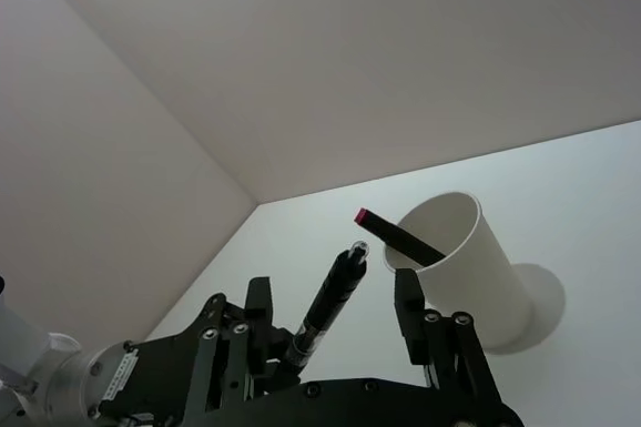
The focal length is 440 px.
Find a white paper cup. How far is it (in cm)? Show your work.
Location: (476, 282)
Endpoints: (408, 213), (530, 316)
Apparent size = sqrt((530 - 408)^2 + (316 - 213)^2) = 160 px
True size ≈ 12.6 cm
Distance = focal length * true size / apparent size = 440 * 12.6 / 160 = 34.6 cm
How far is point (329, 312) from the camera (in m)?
0.156
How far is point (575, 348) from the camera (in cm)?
32.1
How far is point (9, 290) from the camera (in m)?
0.745
